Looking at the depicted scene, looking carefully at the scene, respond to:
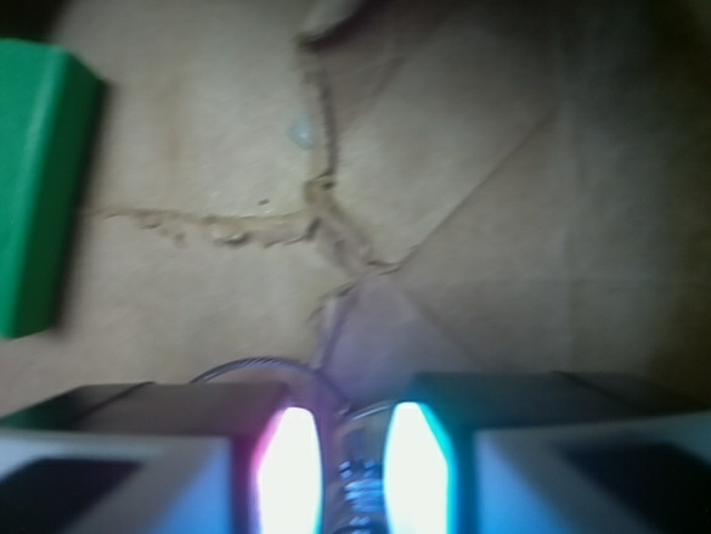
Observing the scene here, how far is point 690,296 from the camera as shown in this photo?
0.245ft

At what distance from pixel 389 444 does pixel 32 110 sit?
0.327 ft

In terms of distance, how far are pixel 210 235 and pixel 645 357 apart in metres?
0.093

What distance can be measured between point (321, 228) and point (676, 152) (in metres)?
0.070

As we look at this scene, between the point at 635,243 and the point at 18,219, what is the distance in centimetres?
12.2

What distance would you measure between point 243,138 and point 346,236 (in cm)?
3.1

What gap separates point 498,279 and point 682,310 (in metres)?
0.035

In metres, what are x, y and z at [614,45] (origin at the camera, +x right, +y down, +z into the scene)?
(0.051, -0.043, 0.076)

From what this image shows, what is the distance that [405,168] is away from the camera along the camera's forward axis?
0.279 feet

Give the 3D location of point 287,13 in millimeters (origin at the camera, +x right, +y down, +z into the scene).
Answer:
(-15, -56, 85)

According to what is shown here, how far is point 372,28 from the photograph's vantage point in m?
0.078

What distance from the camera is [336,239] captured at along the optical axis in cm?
8.6

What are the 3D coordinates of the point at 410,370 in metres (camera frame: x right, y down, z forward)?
(0.012, 0.022, 0.086)

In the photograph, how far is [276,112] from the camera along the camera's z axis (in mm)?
86

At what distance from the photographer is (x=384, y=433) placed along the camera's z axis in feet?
0.280

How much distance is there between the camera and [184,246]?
0.086m

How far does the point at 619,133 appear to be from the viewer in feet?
0.258

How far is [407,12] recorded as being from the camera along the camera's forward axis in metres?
0.080
